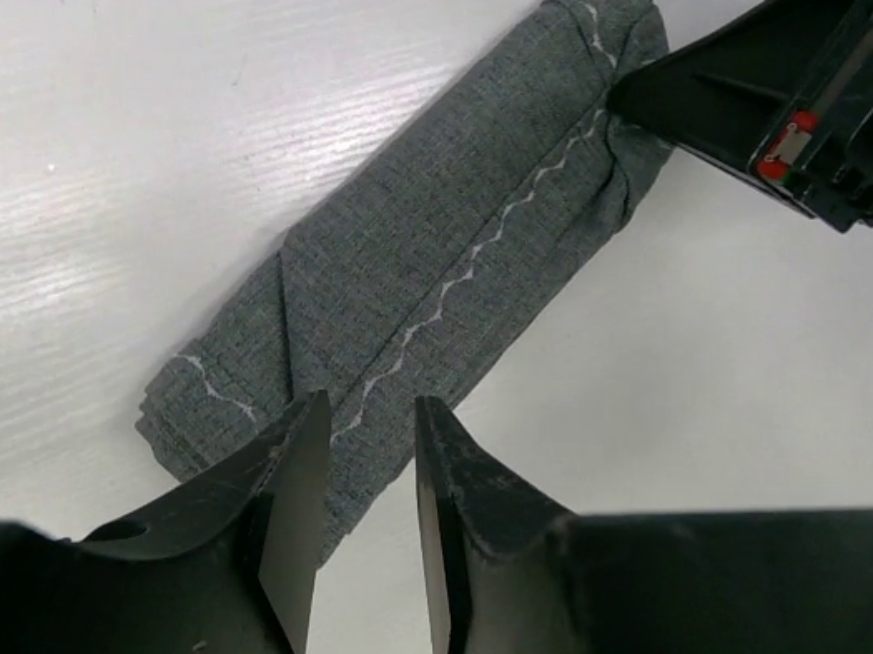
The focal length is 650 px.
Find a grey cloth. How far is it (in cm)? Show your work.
Position in the image: (393, 297)
Edge pixels: (354, 177), (524, 328)
Size in the image = sqrt((524 - 354)^2 + (328 - 177)^2) = 227 px
Physical size: about 9.1 cm
Distance = focal length * physical size / size in the image = 650 * 9.1 / 227 = 26.1 cm
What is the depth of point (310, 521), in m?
0.12
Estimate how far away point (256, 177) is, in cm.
23.4
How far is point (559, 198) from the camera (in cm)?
26.1
